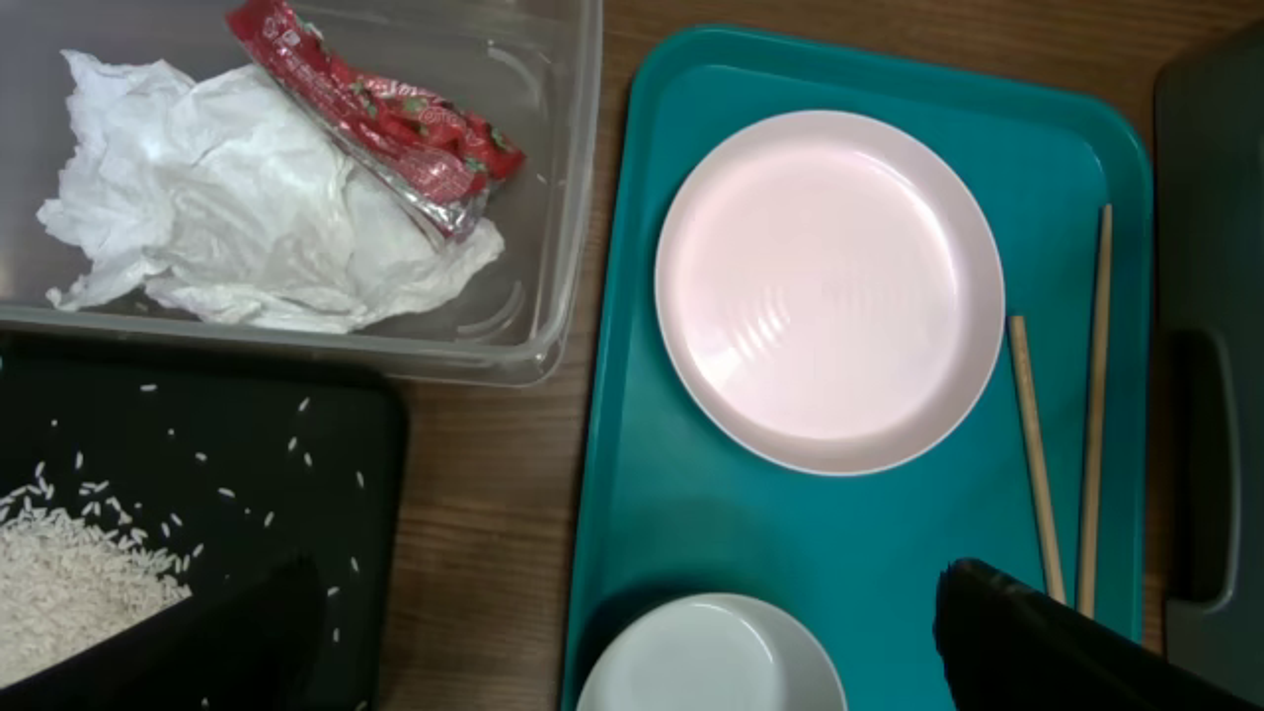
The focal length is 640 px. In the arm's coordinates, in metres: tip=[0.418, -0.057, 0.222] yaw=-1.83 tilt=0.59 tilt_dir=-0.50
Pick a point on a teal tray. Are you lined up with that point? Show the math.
Teal tray: at (704, 520)
Where the gripper would land: (558, 475)
Error right in the picture: about 0.073 m
Error up in the picture: about -0.022 m
Picture right, in the arm's axes = (cos(yaw), sin(yaw)) = (cos(-1.83), sin(-1.83)) = (-0.256, -0.967)
Picture up, in the arm's axes = (-sin(yaw), cos(yaw)) = (0.967, -0.256)
Move = error right * picture right + error up * picture up = 0.073 * (-0.256, -0.967) + (-0.022) * (0.967, -0.256) = (-0.040, -0.065) m
New position = tip + move = (0.418, -0.057) + (-0.040, -0.065) = (0.378, -0.122) m
Distance to move = sqrt((-0.040)^2 + (-0.065)^2) = 0.076 m
Lined up (within 0.02 m)? 0.076 >= 0.02, so no
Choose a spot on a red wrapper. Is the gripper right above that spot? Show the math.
Red wrapper: at (431, 147)
Where the gripper would land: (558, 475)
Error right in the picture: about -0.063 m
Error up in the picture: about 0.147 m
Picture right, in the arm's axes = (cos(yaw), sin(yaw)) = (cos(-1.83), sin(-1.83)) = (-0.256, -0.967)
Picture up, in the arm's axes = (-sin(yaw), cos(yaw)) = (0.967, -0.256)
Move = error right * picture right + error up * picture up = -0.063 * (-0.256, -0.967) + 0.147 * (0.967, -0.256) = (0.158, 0.023) m
New position = tip + move = (0.418, -0.057) + (0.158, 0.023) = (0.576, -0.034) m
Distance to move = sqrt(0.158^2 + 0.023^2) = 0.160 m
Lined up (within 0.02 m)? 0.160 >= 0.02, so no
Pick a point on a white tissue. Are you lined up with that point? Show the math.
White tissue: at (218, 208)
Where the gripper would land: (558, 475)
Error right in the picture: about -0.153 m
Error up in the picture: about 0.117 m
Picture right, in the arm's axes = (cos(yaw), sin(yaw)) = (cos(-1.83), sin(-1.83)) = (-0.256, -0.967)
Picture up, in the arm's axes = (-sin(yaw), cos(yaw)) = (0.967, -0.256)
Move = error right * picture right + error up * picture up = -0.153 * (-0.256, -0.967) + 0.117 * (0.967, -0.256) = (0.152, 0.118) m
New position = tip + move = (0.418, -0.057) + (0.152, 0.118) = (0.570, 0.061) m
Distance to move = sqrt(0.152^2 + 0.118^2) = 0.192 m
Lined up (within 0.02 m)? 0.192 >= 0.02, so no
